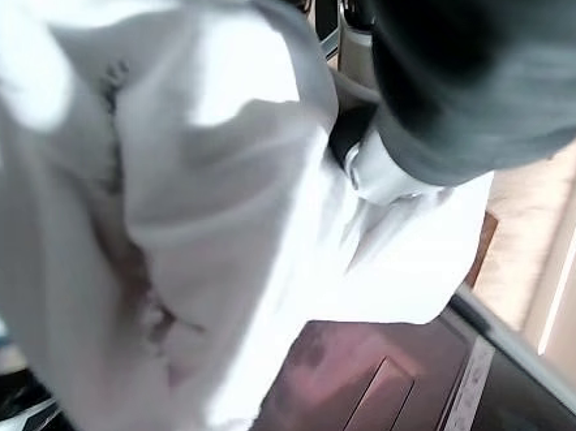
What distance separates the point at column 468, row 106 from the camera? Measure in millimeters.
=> Somewhere near 72 mm.
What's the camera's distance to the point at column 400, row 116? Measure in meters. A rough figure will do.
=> It's 0.08 m away.
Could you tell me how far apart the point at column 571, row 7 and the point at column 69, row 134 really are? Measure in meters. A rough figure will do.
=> My estimate is 0.10 m.
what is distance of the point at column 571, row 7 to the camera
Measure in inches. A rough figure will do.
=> Close to 3 in.
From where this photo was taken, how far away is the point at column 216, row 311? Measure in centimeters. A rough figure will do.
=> It's about 9 cm away.
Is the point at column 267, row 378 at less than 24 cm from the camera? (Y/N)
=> Y
